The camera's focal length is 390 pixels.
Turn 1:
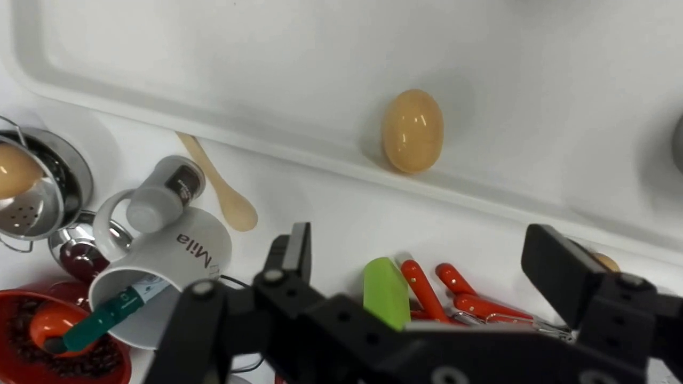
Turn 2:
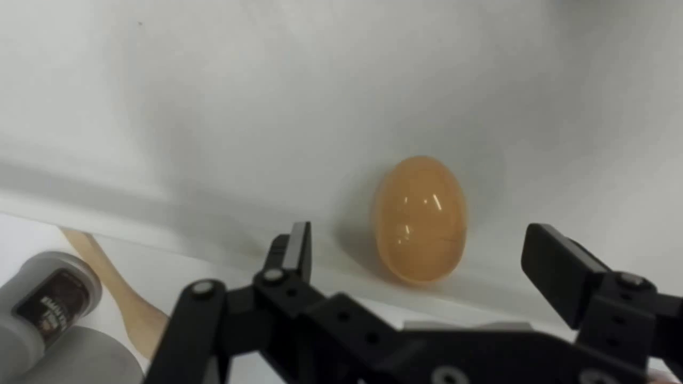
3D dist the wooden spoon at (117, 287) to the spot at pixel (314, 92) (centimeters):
16.5
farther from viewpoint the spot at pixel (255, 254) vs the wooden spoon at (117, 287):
wooden spoon at (117, 287)
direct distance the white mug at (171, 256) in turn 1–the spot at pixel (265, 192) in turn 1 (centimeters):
9.4
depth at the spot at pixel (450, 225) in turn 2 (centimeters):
17.2
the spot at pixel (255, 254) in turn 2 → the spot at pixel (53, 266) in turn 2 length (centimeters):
11.7
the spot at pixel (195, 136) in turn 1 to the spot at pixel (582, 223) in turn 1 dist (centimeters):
33.0
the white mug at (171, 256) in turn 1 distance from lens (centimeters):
30.9
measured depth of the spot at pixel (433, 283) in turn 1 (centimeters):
38.3
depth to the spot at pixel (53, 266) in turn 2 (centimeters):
21.5
